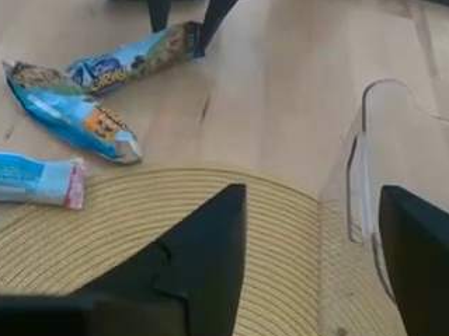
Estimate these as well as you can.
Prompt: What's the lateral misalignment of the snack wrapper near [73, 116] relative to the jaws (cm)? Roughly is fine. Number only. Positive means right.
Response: -15

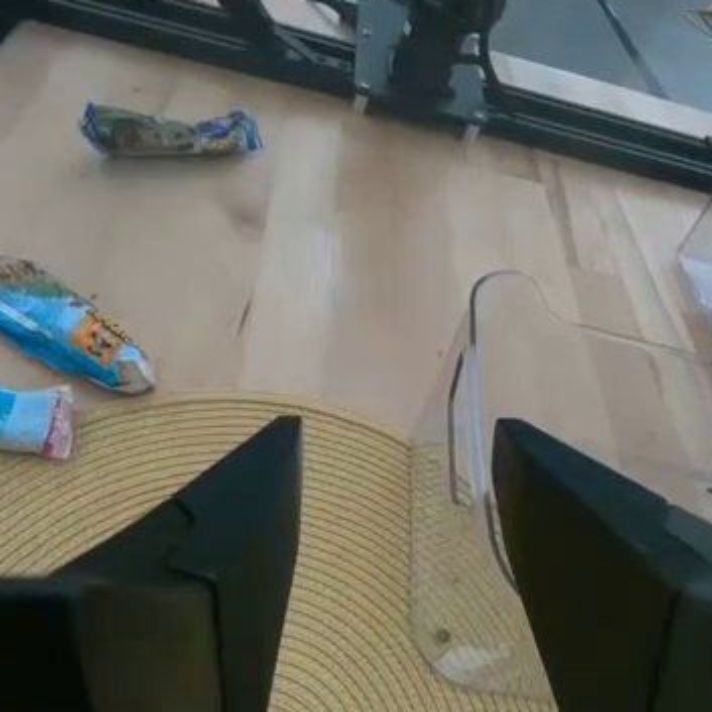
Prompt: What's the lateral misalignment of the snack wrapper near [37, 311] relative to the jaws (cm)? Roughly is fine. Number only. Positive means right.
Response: -17

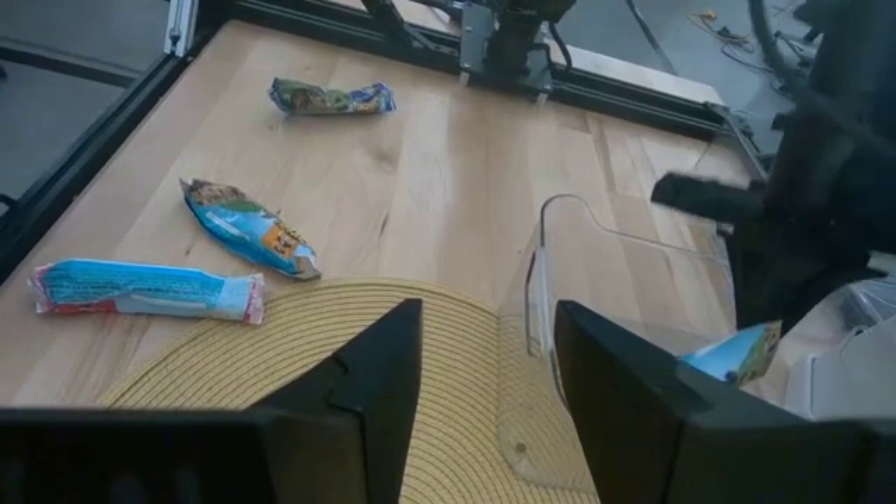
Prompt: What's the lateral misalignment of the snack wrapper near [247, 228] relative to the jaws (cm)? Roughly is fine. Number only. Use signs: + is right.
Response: -16

